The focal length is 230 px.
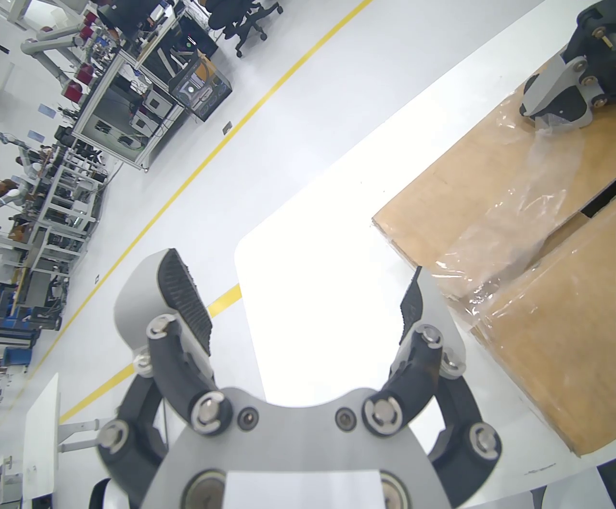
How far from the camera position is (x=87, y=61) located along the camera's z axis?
2.633m

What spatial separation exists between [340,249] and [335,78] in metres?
1.629

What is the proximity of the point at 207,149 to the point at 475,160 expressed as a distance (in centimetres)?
251.6

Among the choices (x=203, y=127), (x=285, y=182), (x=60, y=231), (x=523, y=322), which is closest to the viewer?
(x=523, y=322)

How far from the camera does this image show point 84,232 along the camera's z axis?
3.792 m

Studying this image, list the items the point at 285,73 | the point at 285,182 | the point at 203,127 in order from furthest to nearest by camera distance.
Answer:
the point at 203,127
the point at 285,73
the point at 285,182

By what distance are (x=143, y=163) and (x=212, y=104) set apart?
4.943ft

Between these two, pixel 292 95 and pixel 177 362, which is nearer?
pixel 177 362

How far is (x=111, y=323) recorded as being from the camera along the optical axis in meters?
2.387

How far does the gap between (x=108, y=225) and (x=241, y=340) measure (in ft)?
11.226

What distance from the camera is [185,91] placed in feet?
7.353

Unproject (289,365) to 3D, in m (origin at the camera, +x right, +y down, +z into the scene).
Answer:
(-0.019, 0.205, 0.435)

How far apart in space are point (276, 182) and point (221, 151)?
0.905 metres

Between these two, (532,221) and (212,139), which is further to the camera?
(212,139)

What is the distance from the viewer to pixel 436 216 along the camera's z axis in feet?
0.703

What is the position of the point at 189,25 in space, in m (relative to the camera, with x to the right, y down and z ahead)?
(-1.428, -2.990, 2.737)

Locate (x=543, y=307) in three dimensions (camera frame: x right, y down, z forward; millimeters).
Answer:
(174, 36, 153)

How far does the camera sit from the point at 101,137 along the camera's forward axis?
2.610 m

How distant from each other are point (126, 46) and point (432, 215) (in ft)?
10.784

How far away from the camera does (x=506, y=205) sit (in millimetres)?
179

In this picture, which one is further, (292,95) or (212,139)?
(212,139)

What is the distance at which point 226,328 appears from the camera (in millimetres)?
1419

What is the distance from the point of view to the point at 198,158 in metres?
2.296
